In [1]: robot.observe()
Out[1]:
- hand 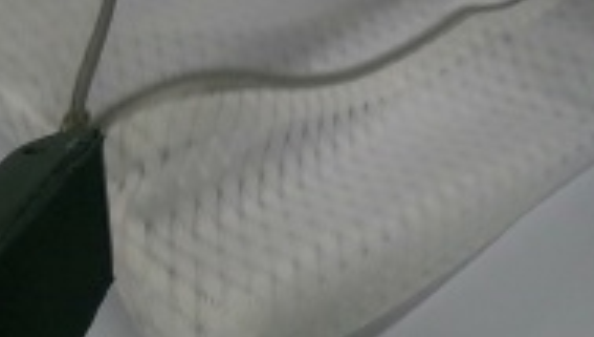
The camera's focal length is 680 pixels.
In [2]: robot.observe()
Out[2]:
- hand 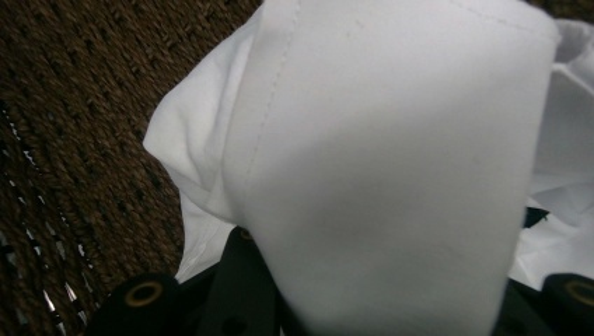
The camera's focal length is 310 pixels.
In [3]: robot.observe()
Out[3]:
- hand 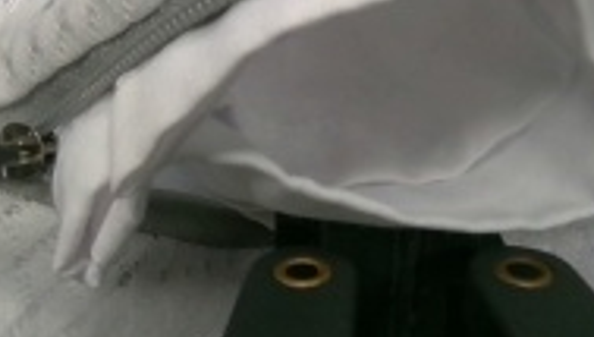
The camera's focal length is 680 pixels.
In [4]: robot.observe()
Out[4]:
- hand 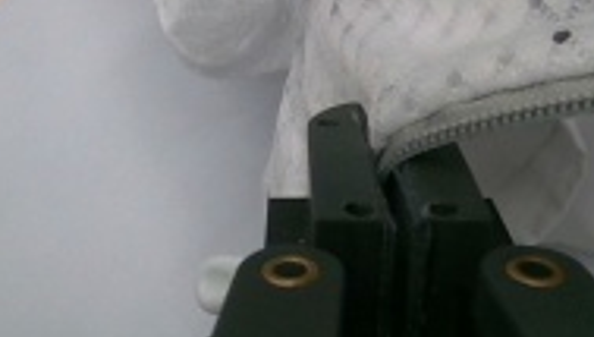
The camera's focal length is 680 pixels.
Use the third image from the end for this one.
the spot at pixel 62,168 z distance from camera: 153 mm.
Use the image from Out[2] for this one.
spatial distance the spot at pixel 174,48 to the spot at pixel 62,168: 84 mm.
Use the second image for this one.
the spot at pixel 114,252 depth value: 150 mm.
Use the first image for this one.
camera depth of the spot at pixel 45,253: 80 mm.
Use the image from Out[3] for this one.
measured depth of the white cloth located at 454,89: 76 mm.
